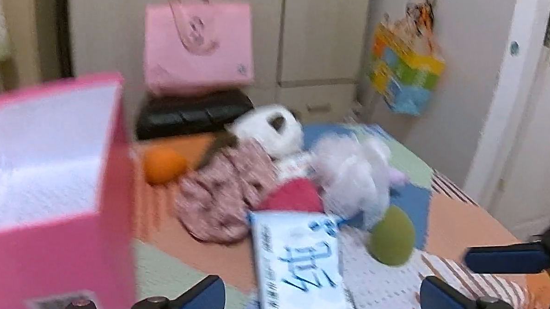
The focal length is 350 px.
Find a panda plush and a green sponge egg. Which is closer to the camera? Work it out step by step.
Panda plush: pixel (269, 132), depth ≈ 36.0 cm
Green sponge egg: pixel (392, 238), depth ≈ 29.4 cm
Comparison: 29.4 < 36.0
Answer: green sponge egg
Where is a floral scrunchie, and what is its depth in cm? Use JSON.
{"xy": [223, 196], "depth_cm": 29.8}
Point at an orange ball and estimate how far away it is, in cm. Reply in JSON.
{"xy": [163, 164], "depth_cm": 34.9}
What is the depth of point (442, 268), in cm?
30.6
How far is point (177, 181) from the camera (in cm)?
37.4
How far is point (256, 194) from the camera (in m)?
0.308
